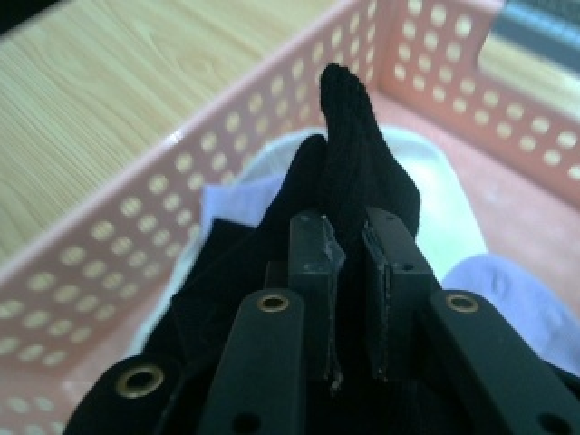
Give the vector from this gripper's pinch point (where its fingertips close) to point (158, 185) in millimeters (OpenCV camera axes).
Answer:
(-72, -20, 65)

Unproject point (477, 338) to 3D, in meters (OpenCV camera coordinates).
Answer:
(0.029, 0.019, 0.059)

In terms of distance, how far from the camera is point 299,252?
86mm

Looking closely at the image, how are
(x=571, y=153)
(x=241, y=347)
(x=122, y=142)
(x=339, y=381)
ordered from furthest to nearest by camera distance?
(x=122, y=142), (x=571, y=153), (x=339, y=381), (x=241, y=347)

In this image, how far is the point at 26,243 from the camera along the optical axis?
0.825ft

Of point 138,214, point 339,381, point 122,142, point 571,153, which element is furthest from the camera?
point 122,142

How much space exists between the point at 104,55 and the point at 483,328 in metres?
0.350

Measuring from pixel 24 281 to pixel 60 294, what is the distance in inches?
0.74

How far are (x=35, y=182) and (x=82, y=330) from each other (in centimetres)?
13.0

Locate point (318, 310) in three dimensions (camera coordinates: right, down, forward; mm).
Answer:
(6, 19, 80)

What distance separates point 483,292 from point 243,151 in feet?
0.469

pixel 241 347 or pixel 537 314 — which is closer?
pixel 241 347

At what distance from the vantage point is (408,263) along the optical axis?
0.256 ft

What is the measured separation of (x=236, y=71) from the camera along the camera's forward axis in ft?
0.977

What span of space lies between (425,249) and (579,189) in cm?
9.2

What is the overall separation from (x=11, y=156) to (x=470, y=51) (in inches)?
12.07

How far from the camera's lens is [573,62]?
176 mm

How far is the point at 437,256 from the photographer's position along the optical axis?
0.211m

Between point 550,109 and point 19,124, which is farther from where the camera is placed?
point 19,124

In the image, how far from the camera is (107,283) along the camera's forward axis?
0.621ft

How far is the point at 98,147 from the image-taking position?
279 mm

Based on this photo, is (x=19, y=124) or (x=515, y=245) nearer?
(x=515, y=245)

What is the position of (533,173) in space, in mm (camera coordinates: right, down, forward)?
(144, -26, 225)

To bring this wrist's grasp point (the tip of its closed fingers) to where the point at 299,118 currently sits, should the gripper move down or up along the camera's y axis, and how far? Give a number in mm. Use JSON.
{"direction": "up", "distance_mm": 63}

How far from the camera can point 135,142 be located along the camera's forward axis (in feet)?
0.910

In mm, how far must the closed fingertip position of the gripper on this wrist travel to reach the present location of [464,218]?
137

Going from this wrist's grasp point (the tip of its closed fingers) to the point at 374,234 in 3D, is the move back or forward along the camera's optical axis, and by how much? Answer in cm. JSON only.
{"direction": "back", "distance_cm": 1.9}
